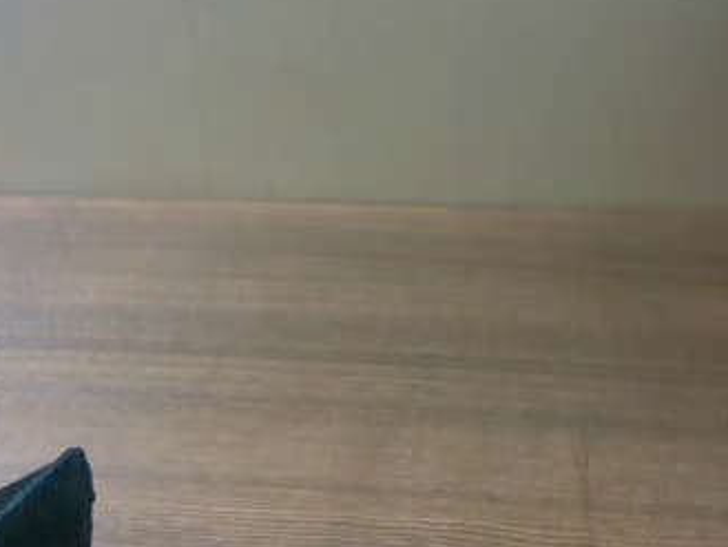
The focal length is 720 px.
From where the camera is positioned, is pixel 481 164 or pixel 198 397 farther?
pixel 481 164

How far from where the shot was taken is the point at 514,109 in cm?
58.4

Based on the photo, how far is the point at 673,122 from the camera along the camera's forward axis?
57.0 cm

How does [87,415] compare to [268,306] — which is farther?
[268,306]

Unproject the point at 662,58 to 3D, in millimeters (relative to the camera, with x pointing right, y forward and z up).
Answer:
(240, 546, 172)

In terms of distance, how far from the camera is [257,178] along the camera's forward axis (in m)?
0.647

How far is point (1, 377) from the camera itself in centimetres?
43.9

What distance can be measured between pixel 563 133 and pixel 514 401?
283 mm

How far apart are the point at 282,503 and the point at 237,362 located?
0.393 ft

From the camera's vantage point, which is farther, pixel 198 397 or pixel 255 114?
pixel 255 114

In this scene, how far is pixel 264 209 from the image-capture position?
24.98 inches

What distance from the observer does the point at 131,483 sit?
36.0cm

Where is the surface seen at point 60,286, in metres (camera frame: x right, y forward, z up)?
(-0.212, 0.531, -0.008)

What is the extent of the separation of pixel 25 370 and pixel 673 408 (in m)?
0.373

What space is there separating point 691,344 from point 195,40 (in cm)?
44.4

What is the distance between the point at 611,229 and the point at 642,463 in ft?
0.884

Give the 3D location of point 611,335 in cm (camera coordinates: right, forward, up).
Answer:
(15.8, 44.4, -3.9)

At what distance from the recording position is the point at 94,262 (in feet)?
1.849

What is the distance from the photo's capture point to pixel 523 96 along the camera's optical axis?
57.7 centimetres

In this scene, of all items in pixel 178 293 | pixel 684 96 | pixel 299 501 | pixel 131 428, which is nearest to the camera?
pixel 299 501

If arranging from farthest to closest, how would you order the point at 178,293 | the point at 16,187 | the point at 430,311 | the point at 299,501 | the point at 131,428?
the point at 16,187, the point at 178,293, the point at 430,311, the point at 131,428, the point at 299,501

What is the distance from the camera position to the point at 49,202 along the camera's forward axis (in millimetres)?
666

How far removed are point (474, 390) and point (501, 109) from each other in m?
0.276
